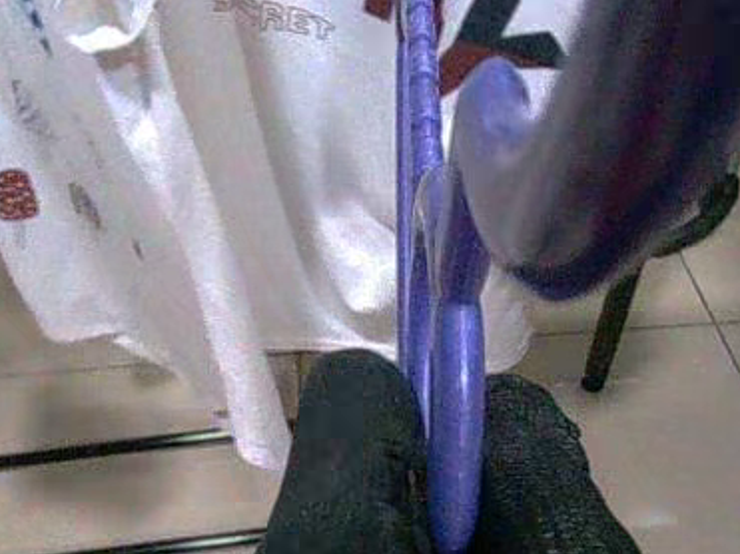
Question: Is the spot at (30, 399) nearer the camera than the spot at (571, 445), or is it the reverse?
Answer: The spot at (571, 445).

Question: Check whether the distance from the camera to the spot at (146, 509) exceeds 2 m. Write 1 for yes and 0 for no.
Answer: 0

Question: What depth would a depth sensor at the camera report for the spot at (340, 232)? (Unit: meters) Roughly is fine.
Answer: 0.55 m.

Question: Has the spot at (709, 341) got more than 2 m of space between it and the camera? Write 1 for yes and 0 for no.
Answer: 0

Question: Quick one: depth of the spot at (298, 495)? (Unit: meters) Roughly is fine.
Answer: 0.07 m.

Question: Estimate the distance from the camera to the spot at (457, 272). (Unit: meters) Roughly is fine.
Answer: 0.07 m.

